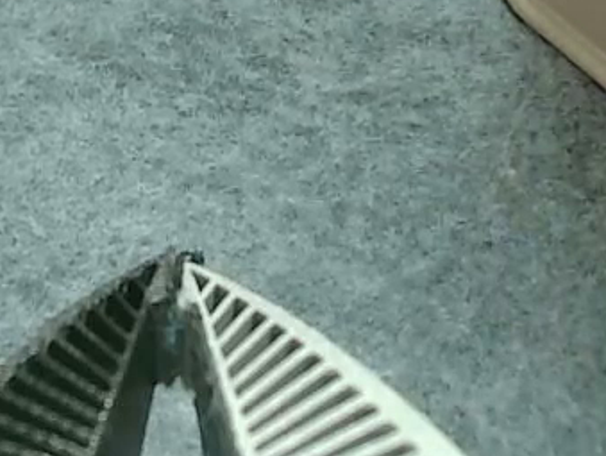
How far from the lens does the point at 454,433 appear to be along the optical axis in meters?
0.176

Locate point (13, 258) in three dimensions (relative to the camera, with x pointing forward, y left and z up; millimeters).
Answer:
(180, 66, -7)

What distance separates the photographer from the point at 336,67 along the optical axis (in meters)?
0.209

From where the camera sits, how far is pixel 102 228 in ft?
0.609

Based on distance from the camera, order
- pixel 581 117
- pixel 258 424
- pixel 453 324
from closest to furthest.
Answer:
pixel 258 424 < pixel 453 324 < pixel 581 117

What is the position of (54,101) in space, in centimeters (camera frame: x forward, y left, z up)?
(19.8, 6.3, 3.2)

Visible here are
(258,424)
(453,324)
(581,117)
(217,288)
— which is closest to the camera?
(258,424)

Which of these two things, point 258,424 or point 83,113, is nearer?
point 258,424

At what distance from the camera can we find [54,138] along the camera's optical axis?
193mm

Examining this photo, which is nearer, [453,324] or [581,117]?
[453,324]

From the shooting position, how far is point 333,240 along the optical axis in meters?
0.190

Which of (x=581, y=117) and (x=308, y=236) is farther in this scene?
(x=581, y=117)

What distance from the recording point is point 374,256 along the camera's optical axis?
189 millimetres

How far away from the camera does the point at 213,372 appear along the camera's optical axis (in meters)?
0.103

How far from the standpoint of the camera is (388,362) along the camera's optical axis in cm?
18.0

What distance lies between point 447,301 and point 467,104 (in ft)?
0.173

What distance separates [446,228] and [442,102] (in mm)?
35

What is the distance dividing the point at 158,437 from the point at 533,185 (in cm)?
10.5

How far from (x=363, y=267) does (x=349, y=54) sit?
5.9 cm

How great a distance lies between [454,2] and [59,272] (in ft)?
0.416

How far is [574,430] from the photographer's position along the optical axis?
17.9cm

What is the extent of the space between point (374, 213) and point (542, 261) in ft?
0.128

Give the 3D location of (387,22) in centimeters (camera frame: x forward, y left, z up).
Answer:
(21.7, -2.3, 5.5)
